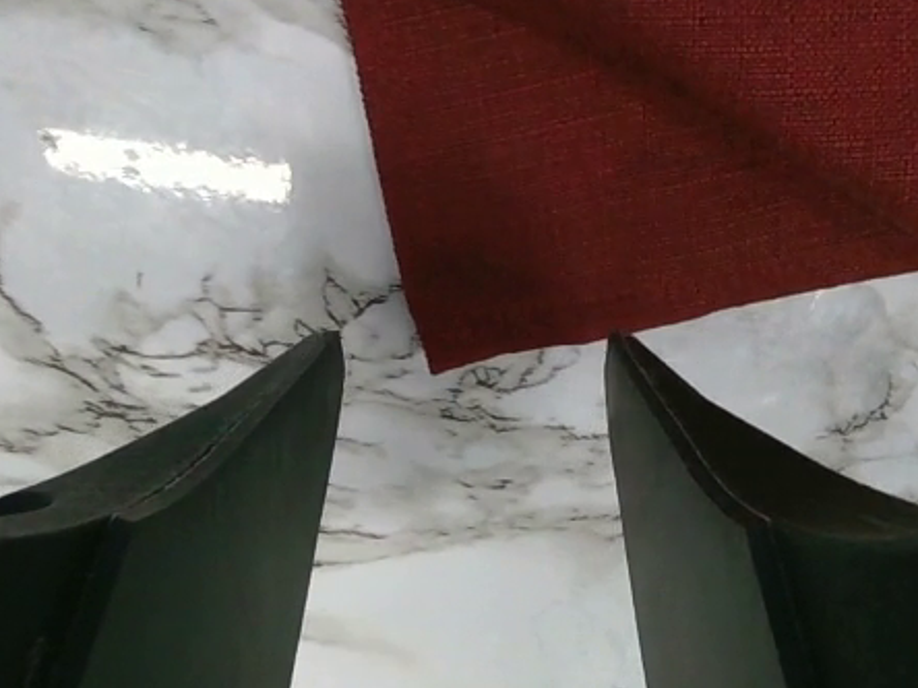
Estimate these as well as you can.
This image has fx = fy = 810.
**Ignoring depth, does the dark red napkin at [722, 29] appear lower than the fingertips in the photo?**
No

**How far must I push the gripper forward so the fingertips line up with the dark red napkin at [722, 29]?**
27 millimetres

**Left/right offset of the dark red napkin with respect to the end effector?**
Right by 40 millimetres

